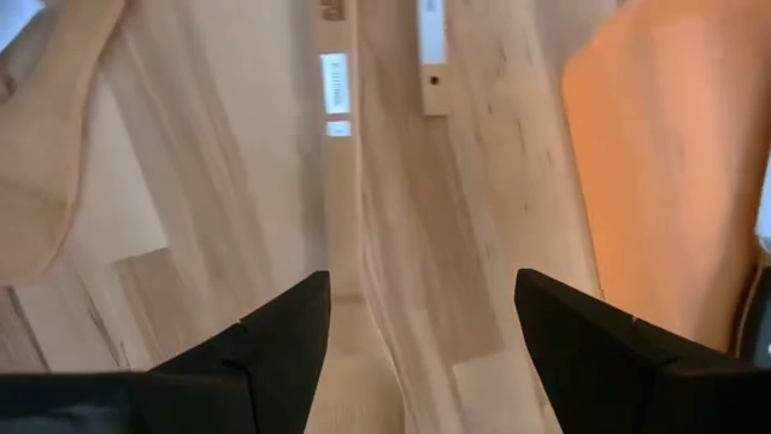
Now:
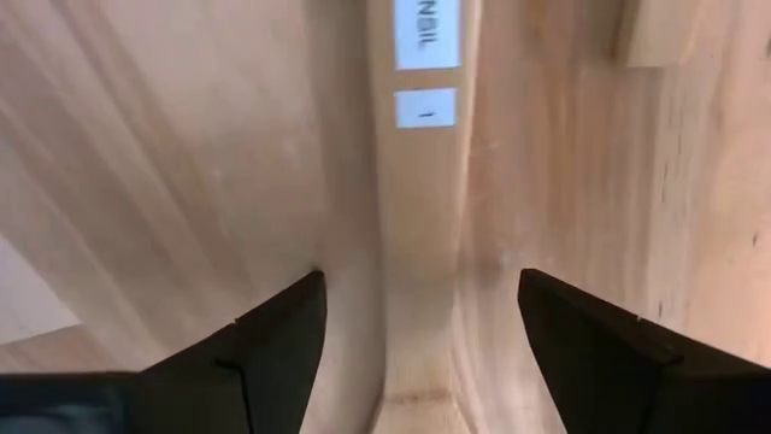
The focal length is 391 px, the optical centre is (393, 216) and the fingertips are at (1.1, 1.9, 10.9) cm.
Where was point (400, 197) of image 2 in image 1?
[333, 173]
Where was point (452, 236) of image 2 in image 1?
[357, 200]
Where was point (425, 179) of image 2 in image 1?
[343, 163]
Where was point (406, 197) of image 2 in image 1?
[336, 173]
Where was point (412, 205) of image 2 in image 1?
[338, 177]
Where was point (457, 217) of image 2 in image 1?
[358, 184]
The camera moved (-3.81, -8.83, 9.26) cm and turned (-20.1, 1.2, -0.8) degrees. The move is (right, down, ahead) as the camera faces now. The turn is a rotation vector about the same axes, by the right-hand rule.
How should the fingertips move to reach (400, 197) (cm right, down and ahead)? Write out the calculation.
Same point in image 1: (333, 173)
Lens distortion: small
With the camera's turn undone = (333, 173) rotated by (20.1, -1.2, 0.8) degrees = (319, 21)
Parallax in y = 21 - 197 = -176 px
Pixels from centre = 21 - 216 = -195 px
Depth = (focal length * move down - pixels from centre * move ahead) / parallax = (391 * (-8.83) - (-195) * 9.26) / (-176) = (-3452.53 - (-1805.7)) / (-176) = -1646.83 / (-176) = 9.4 cm
Right of the camera = (x - centre x) * depth / focal length = (400 - 393) * 9.4 / 391 = 0.2 cm
Down from the camera = (y - centre y) * depth / focal length = (197 - 216) * 9.4 / 391 = -0.5 cm
Offset = (right, down, depth) - fingertips = (0.2, -0.5, 9.4) - (1.1, 1.9, 10.9) = (-0.9, -2.4, -1.5) cm
Is that point where the fingertips would close? no
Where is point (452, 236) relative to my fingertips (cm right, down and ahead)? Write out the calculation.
Same point in image 1: (357, 200)
Lens distortion: small
With the camera's turn undone = (357, 200) rotated by (20.1, -1.2, 0.8) degrees = (347, 54)
Parallax in y = 54 - 236 = -182 px
Pixels from centre = 54 - 216 = -162 px
Depth = (focal length * move down - pixels from centre * move ahead) / parallax = (391 * (-8.83) - (-162) * 9.26) / (-182) = (-3452.53 - (-1500.12)) / (-182) = -1952.41 / (-182) = 10.7 cm
Right of the camera = (x - centre x) * depth / focal length = (452 - 393) * 10.7 / 391 = 1.6 cm
Down from the camera = (y - centre y) * depth / focal length = (236 - 216) * 10.7 / 391 = 0.5 cm
Offset = (right, down, depth) - fingertips = (1.6, 0.5, 10.7) - (1.1, 1.9, 10.9) = (0.5, -1.4, -0.2) cm
Is that point where the fingertips would close? maybe
